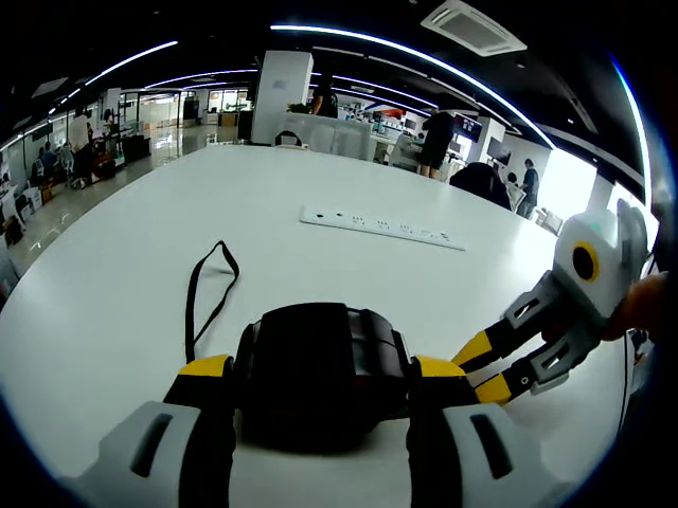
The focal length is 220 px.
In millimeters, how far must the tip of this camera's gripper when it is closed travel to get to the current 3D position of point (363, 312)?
43

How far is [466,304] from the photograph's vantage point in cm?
23.0

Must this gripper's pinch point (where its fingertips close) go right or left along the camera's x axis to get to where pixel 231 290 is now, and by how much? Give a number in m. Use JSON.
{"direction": "left", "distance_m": 0.095}

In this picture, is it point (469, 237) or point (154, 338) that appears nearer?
point (154, 338)

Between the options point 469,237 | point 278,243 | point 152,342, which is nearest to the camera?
point 152,342

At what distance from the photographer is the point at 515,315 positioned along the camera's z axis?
0.428 ft

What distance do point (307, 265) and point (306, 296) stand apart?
0.046 meters

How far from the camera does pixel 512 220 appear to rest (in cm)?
73.2

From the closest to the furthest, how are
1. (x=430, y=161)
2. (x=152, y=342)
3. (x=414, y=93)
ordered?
(x=152, y=342), (x=430, y=161), (x=414, y=93)

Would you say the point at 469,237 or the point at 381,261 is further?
the point at 469,237

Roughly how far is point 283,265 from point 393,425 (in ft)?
0.598

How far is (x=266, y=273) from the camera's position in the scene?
0.216 meters

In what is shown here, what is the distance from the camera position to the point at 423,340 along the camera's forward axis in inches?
7.12

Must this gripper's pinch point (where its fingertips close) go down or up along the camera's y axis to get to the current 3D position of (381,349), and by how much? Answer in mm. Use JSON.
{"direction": "up", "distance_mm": 22}

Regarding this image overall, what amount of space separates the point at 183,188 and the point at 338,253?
0.332 meters

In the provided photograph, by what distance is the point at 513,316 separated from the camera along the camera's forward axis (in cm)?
13.1

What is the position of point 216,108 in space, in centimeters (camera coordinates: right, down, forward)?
(-302.5, -390.1, 435.9)

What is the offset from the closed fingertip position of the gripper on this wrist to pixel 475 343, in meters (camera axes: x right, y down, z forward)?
(0.108, 0.009, 0.022)

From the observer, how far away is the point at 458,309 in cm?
22.1

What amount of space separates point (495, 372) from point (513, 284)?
222 mm

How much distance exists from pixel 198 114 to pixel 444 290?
21.743 feet

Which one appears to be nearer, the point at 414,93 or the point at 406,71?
the point at 406,71

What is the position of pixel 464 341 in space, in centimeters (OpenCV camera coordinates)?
(13.4, 8.5, 18.4)

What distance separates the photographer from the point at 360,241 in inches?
11.81

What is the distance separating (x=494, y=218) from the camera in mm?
636

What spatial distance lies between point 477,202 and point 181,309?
0.982 m

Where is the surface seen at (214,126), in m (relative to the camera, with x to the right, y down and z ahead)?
(-2.975, -3.310, 4.416)
